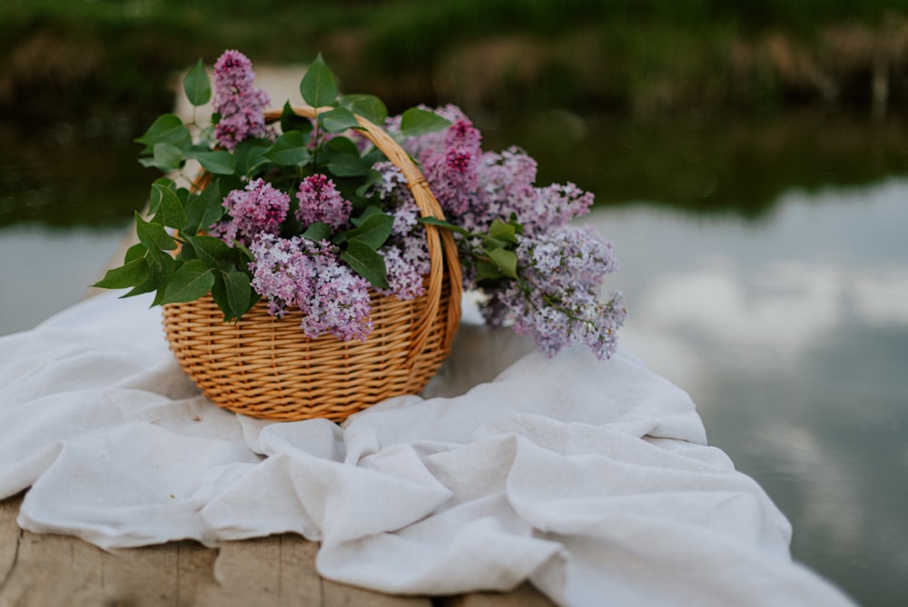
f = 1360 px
Please tell me how long the bouquet of lilacs is.
a. 0.58 metres b. 1.17 metres c. 2.36 metres
Answer: a.
The basket handle is how far from the camera?
a. 1.57 metres b. 0.77 metres c. 3.22 metres d. 6.58 metres
Answer: a.
The wicker basket — how wide is it in reality?
a. 0.17 metres b. 0.08 metres c. 0.36 metres
Answer: c.
